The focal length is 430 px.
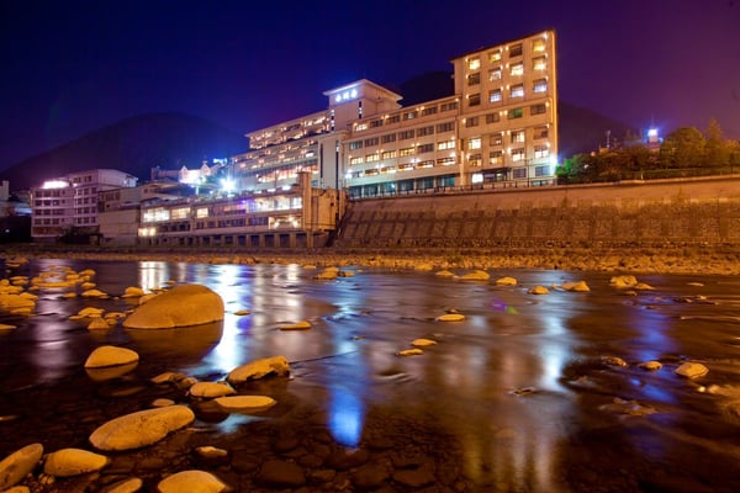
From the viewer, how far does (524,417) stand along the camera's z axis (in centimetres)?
572

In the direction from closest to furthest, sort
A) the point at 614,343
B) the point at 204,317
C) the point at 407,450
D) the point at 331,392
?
the point at 407,450 → the point at 331,392 → the point at 614,343 → the point at 204,317

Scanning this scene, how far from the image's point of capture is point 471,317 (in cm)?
1382

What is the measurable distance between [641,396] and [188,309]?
1108cm

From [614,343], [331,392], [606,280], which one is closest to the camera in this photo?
[331,392]

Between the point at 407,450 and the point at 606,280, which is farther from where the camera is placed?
the point at 606,280

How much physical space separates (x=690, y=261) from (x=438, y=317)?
3248 centimetres

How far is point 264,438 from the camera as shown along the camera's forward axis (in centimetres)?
511

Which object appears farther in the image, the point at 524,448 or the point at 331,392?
the point at 331,392

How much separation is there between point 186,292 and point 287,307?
4235 mm

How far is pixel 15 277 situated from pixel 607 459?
38235 mm

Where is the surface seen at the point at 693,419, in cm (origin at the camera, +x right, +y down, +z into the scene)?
(418, 224, 557)

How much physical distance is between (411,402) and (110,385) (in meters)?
4.95

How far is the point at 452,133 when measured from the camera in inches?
2918

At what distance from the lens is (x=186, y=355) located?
9.09 metres

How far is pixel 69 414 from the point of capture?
5.85m

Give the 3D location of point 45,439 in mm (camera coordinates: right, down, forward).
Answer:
(-3810, 2263, 5059)

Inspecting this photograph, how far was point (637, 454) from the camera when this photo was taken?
4.67 m

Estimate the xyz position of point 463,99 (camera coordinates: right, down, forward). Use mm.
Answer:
(16011, -25341, 74188)

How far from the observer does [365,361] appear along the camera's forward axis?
28.5 ft

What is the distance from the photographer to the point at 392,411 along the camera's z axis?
6027mm

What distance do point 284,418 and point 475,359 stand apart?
4.45 metres

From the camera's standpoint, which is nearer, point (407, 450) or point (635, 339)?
point (407, 450)
